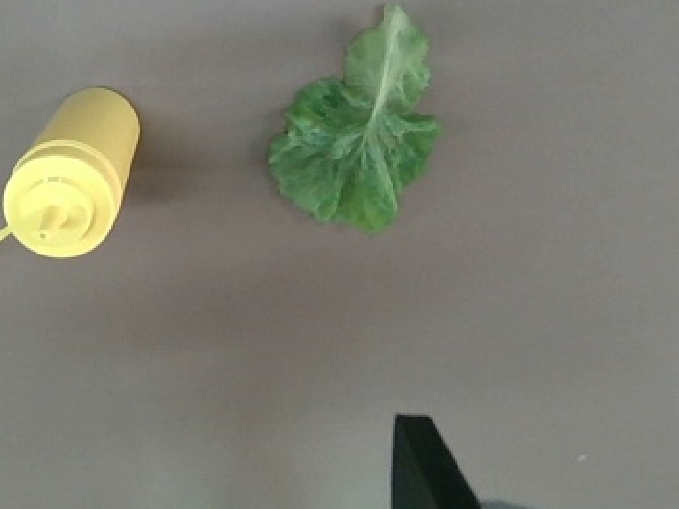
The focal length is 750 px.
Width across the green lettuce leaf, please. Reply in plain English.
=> About 105 millimeters, judging by the image.
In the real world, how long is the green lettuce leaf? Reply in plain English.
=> 159 millimeters end to end.
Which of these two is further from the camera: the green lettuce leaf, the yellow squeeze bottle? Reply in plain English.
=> That would be the green lettuce leaf.
